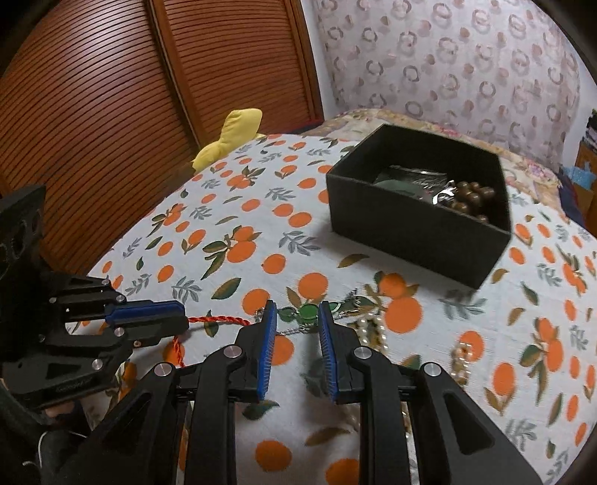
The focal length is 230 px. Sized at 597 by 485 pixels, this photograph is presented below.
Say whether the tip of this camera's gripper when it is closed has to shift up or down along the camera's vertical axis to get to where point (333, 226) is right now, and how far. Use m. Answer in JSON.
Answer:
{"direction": "up", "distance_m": 0.057}

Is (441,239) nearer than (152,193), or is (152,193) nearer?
(441,239)

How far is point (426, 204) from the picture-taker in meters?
0.113

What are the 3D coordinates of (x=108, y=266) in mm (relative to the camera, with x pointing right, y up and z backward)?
(-253, -20, -231)

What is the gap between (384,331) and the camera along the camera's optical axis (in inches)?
4.95

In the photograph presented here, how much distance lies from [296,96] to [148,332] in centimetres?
123.3

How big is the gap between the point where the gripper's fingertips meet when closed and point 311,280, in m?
0.039

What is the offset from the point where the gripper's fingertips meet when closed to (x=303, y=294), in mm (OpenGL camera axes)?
(3, 7, -28)

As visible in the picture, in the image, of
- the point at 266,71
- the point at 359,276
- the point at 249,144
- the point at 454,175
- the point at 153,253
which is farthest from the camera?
the point at 266,71

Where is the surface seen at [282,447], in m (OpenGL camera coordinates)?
(-0.008, -0.107, -0.091)

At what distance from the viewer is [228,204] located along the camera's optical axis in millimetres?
254

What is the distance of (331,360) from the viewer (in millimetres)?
78

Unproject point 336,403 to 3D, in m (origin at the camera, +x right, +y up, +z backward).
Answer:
(0.014, -0.052, -0.066)

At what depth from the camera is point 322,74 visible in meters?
1.669

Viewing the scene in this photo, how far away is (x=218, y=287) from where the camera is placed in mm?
176

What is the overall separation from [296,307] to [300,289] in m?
0.014

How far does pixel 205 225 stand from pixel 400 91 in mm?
2028

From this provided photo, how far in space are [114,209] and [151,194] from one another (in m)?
0.151

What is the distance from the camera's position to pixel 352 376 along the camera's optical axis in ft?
0.228

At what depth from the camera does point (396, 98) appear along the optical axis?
151.3cm

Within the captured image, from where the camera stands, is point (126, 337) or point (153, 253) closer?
point (126, 337)

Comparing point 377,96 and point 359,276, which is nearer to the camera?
point 359,276

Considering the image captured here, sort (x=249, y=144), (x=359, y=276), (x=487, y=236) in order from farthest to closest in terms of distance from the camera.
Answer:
1. (x=249, y=144)
2. (x=359, y=276)
3. (x=487, y=236)

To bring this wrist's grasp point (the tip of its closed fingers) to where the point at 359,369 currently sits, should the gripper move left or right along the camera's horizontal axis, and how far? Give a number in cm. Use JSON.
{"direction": "right", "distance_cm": 2.1}

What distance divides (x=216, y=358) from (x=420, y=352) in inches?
4.38

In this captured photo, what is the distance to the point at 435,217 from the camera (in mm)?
115

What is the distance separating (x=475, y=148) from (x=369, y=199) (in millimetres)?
142
